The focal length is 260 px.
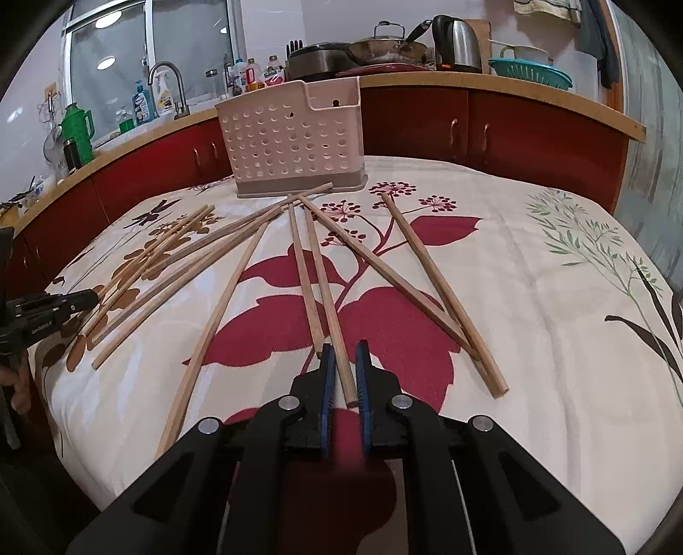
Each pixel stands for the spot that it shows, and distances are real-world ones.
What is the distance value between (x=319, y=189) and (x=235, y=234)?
11.5 centimetres

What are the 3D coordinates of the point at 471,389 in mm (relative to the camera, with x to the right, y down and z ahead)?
(60, 48, 106)

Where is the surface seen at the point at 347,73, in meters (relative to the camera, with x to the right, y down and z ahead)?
(0.013, -0.762, 0.700)

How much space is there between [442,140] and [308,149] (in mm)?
429

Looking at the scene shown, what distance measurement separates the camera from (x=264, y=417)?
0.216 ft

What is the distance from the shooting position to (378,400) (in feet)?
0.256

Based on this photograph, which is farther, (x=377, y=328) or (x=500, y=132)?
(x=500, y=132)

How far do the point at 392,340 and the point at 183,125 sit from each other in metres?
0.898

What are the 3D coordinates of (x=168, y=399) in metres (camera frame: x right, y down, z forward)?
(-0.099, 0.063, 0.114)

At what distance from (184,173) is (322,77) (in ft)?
2.195

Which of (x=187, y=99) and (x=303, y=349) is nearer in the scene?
(x=303, y=349)

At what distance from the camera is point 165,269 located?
0.220m

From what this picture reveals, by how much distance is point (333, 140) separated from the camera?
26.3cm

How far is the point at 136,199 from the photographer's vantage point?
60.5cm

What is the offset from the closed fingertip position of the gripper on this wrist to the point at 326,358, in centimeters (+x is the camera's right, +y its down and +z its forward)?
(-0.8, -0.7, -2.1)

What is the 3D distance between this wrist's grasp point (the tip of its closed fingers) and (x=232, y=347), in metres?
0.067

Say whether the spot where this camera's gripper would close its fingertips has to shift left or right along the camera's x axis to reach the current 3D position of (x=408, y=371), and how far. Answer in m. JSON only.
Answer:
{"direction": "right", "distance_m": 0.030}

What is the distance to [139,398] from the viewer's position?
4.43 inches

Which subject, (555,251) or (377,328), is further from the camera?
(555,251)

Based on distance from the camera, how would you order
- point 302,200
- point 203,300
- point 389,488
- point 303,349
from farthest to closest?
point 302,200 > point 203,300 > point 303,349 > point 389,488

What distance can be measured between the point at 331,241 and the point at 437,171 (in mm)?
245

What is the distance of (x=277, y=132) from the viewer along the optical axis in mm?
263

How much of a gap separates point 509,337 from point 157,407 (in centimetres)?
20.3

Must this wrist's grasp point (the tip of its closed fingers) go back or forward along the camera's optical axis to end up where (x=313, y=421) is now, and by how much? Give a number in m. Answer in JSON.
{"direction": "back", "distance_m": 0.059}

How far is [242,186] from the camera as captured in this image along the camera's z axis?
1.086 feet

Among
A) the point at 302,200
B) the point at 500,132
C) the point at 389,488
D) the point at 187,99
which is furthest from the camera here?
the point at 187,99

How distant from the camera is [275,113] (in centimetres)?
24.7
